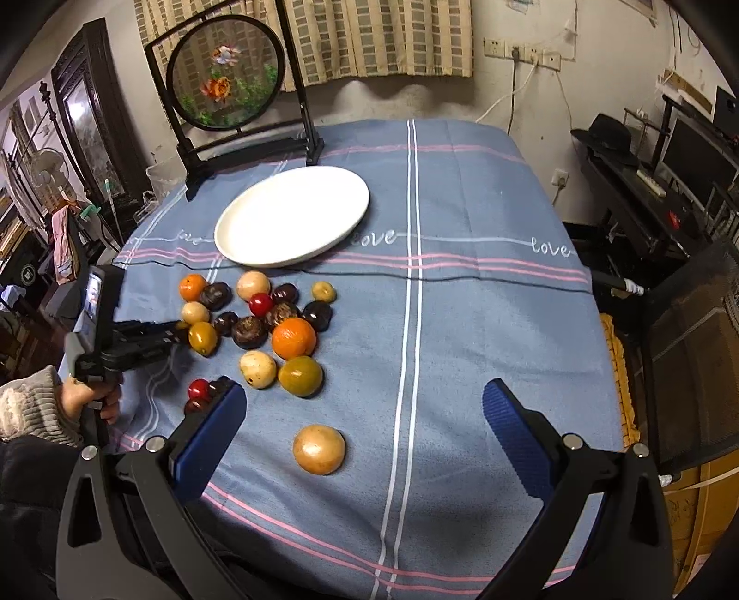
### How far away does pixel column 469, row 137 sit from the point where this was shot, in inches?
about 21.1 in

### distance pixel column 139, row 292 and pixel column 382, row 510
Give it in inches.
about 20.6 in

### Straight-line distance, pixel column 469, row 137 to pixel column 404, row 338, in inches?
about 20.3 in

### From this vantage point, how far off is pixel column 404, row 338, in inches?
about 11.4 in

